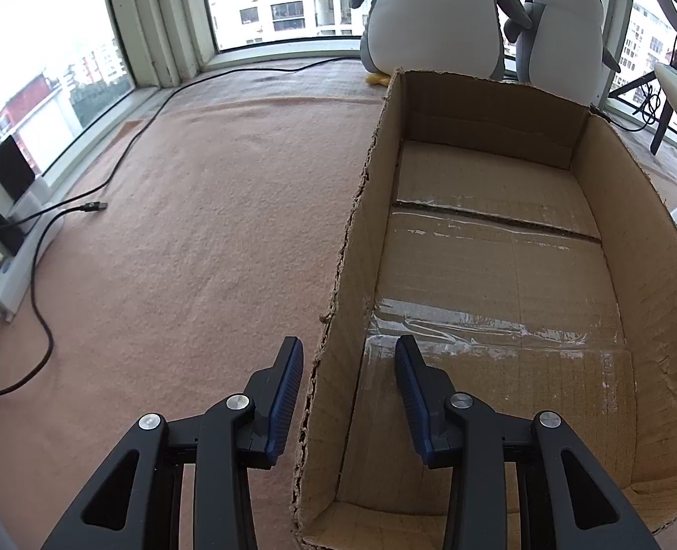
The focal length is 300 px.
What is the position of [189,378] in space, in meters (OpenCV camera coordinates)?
(-0.076, 0.053, 0.134)

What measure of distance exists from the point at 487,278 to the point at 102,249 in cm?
27.5

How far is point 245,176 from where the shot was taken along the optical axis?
21.5cm

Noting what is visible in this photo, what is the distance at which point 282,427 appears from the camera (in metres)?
0.078

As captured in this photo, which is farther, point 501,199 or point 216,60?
point 216,60

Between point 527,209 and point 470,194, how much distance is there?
0.139 feet

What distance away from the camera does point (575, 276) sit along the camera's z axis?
0.142 metres

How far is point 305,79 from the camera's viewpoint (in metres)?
0.334

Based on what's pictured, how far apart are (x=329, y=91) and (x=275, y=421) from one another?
33.8cm

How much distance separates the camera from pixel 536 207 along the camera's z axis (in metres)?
0.172

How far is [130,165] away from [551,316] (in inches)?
15.28

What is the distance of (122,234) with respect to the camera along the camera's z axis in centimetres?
19.6

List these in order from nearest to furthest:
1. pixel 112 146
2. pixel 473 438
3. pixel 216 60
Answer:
pixel 473 438 → pixel 112 146 → pixel 216 60

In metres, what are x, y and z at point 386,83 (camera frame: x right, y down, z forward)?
(0.055, -0.222, 0.299)

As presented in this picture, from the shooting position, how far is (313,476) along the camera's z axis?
65mm

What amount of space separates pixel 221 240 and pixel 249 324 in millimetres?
65

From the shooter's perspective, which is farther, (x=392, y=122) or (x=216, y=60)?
(x=216, y=60)

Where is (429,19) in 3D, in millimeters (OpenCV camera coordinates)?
(94, -272, 226)

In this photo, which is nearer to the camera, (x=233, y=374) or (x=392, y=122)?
(x=233, y=374)

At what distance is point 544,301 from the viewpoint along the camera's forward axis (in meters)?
0.136

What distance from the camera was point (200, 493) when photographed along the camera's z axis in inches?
1.86

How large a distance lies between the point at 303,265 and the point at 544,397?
142mm

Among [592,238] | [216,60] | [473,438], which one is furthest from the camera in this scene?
[216,60]
